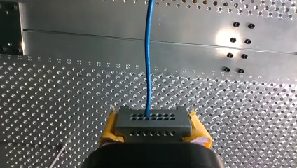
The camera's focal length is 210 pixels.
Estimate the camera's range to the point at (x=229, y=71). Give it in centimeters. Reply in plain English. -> From the lens, the point at (x=229, y=71) is about 43.9 centimeters away.
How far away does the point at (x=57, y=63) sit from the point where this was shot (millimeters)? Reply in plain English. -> The estimated depth of the point at (x=57, y=63) from the camera is 435 millimeters.
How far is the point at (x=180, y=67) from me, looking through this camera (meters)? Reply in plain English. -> The point at (x=180, y=67) sits 0.440 meters from the camera.
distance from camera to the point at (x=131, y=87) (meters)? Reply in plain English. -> Looking through the camera, the point at (x=131, y=87) is about 0.452 meters away.
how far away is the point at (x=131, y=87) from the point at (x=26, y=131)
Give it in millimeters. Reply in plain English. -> The distance separating the point at (x=26, y=131) and the point at (x=131, y=87) is roughly 264 millimeters.
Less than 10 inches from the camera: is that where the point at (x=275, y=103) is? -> No
